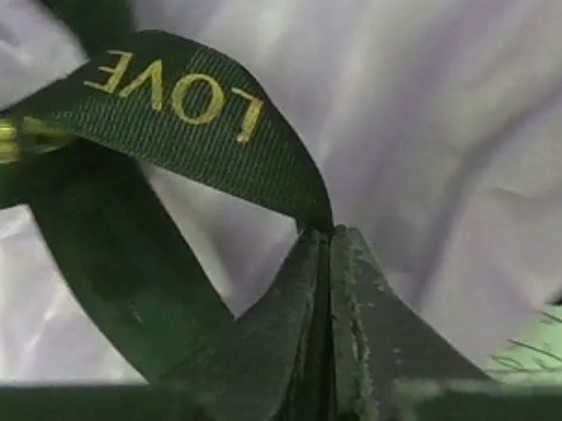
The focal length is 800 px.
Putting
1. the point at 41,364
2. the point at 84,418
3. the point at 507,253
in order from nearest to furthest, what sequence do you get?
1. the point at 84,418
2. the point at 507,253
3. the point at 41,364

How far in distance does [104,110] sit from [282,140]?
1.31 inches

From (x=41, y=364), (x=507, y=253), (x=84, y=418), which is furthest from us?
(x=41, y=364)

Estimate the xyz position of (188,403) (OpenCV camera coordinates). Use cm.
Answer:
(-0.4, 0.8, 3.6)

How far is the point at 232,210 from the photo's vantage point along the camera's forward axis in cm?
17.5

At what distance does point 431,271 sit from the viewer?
16.2 centimetres

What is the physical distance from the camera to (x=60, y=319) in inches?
7.82

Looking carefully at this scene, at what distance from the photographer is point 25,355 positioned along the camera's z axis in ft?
0.663

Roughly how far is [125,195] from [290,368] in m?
0.091

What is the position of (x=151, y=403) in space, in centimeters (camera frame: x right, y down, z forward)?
(-0.5, 0.8, 3.5)

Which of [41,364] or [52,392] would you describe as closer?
[52,392]

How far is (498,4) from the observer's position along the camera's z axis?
0.527 feet

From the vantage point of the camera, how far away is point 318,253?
5.13 inches

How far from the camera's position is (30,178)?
0.528 ft

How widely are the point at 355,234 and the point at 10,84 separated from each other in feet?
0.305

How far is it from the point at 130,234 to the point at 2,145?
0.101 ft

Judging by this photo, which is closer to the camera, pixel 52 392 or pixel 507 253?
pixel 52 392

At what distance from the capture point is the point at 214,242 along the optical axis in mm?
176

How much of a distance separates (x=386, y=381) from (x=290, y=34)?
11.0 centimetres

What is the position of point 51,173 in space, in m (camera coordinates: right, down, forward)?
(-0.045, -0.008, 0.162)

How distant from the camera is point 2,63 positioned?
0.612ft

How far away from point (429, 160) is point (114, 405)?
0.137 metres
